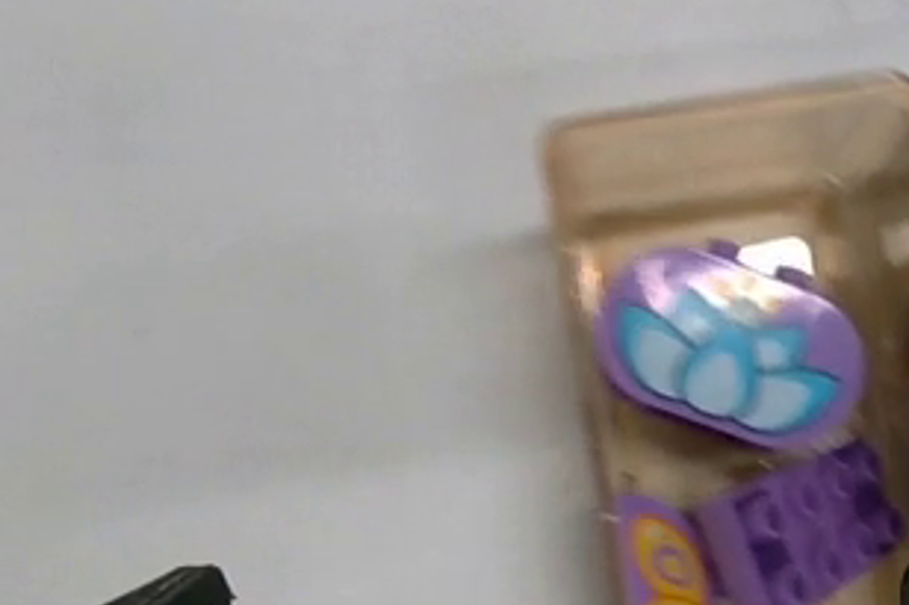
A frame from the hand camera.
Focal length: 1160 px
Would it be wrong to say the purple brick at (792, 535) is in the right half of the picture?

no

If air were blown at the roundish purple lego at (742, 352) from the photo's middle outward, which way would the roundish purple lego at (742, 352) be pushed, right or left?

right

